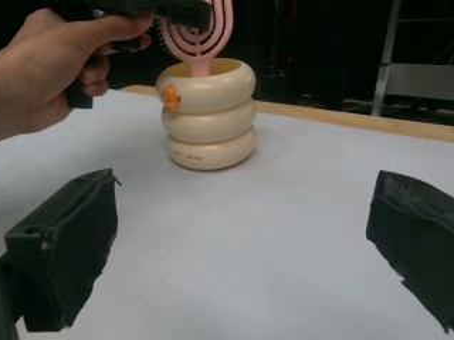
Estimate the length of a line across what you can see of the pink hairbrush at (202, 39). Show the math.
Physical size: about 6.2 cm
Opposite edges: (172, 52), (232, 28)
Apparent size = sqrt((232 - 172)^2 + (52 - 28)^2) = 65 px
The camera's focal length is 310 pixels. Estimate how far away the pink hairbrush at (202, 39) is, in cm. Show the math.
Distance = focal length * physical size / apparent size = 310 * 6.2 / 65 = 29.6 cm
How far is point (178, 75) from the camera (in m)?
0.329
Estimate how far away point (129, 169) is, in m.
0.353
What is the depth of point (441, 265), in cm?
6.6
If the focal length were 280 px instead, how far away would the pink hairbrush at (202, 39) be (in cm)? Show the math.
Distance = focal length * physical size / apparent size = 280 * 6.2 / 65 = 26.7 cm
